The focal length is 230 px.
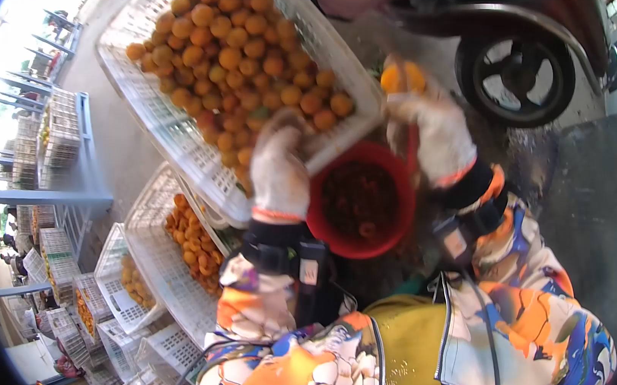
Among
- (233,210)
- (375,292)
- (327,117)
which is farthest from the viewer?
(375,292)

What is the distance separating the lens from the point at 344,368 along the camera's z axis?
0.632 feet

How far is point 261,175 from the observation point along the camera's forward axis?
271mm

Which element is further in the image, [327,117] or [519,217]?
[327,117]

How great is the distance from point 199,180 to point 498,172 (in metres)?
0.46

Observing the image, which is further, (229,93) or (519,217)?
(229,93)

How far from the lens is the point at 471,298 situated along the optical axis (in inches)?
8.64

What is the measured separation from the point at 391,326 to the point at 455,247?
0.12m

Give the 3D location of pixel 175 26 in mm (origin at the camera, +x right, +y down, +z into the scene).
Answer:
(-290, -344, 339)

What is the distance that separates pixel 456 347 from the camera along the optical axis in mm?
150

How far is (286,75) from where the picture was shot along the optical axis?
1.590 ft

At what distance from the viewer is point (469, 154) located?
193mm

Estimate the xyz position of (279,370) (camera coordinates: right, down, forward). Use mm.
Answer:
(-33, 191, 194)

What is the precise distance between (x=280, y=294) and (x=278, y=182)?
0.14 m

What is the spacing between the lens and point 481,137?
2.148 feet

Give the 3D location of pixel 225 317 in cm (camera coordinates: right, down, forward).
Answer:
(-11.3, 17.0, 26.9)

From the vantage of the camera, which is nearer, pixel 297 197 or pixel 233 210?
pixel 297 197

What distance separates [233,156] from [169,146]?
17.3 cm

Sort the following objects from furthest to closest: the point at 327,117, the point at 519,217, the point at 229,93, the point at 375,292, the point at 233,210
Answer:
the point at 375,292 → the point at 229,93 → the point at 327,117 → the point at 233,210 → the point at 519,217

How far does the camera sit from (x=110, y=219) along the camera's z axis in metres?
1.08

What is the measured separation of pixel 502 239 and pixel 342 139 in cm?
29.2

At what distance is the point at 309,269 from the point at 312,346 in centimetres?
9.7

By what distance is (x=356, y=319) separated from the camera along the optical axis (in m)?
0.27
